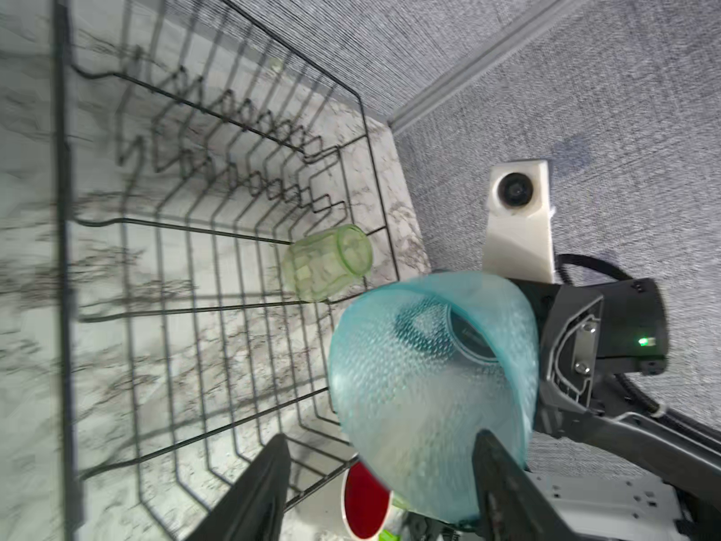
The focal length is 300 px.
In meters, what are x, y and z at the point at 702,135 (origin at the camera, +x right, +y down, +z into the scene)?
(0.592, -0.220, 0.489)

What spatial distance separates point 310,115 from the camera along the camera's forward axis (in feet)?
1.848

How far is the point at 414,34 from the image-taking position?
1.980 feet

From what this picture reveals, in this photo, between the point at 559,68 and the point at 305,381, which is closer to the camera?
the point at 305,381

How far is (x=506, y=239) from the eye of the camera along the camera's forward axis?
7.94 inches

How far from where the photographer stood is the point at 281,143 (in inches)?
18.99

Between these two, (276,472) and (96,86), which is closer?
(276,472)

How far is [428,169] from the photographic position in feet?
2.670

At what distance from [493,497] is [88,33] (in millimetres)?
487

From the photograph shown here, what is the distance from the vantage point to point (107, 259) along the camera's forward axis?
0.942ft

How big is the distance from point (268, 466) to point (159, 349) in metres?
0.275

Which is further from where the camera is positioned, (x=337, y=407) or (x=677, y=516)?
(x=677, y=516)

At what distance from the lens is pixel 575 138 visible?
60.4 cm

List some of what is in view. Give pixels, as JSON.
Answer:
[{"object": "clear green tumbler", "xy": [327, 262]}, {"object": "black wire dish rack", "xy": [61, 235]}]

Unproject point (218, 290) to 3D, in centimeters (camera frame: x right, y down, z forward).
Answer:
(-15.9, 2.1, 35.1)

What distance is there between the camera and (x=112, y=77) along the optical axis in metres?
0.334

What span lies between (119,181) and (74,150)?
1.46 inches

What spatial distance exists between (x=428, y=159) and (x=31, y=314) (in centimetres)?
78.0
